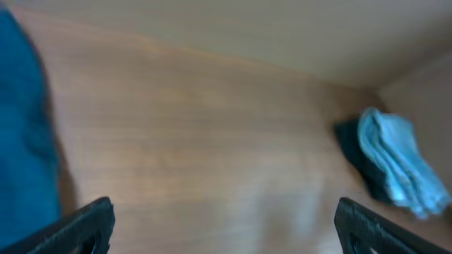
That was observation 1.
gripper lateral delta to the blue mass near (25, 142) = Left 10 inches.
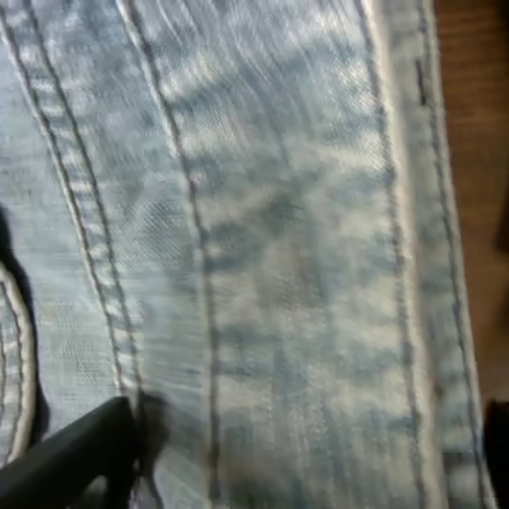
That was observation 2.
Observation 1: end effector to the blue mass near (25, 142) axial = 7 inches.
